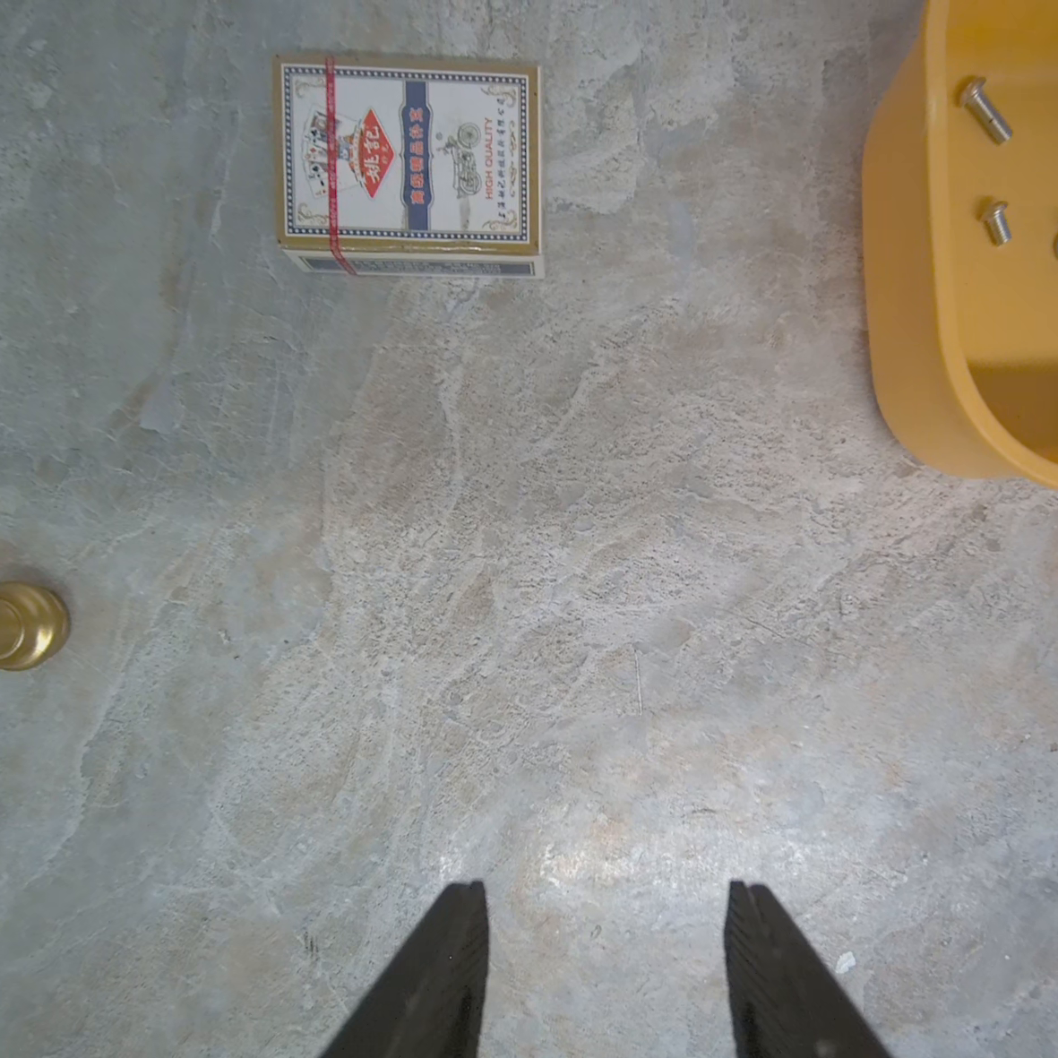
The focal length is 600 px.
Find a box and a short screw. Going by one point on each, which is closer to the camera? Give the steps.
Box: pixel (434, 121), depth ≈ 19.8 cm
Short screw: pixel (971, 98), depth ≈ 21.9 cm
Compare the depths: 19.8 < 21.9
Closer to the camera: box
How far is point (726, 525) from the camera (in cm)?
22.8
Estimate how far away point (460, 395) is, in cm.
22.0
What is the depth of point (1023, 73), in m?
0.220
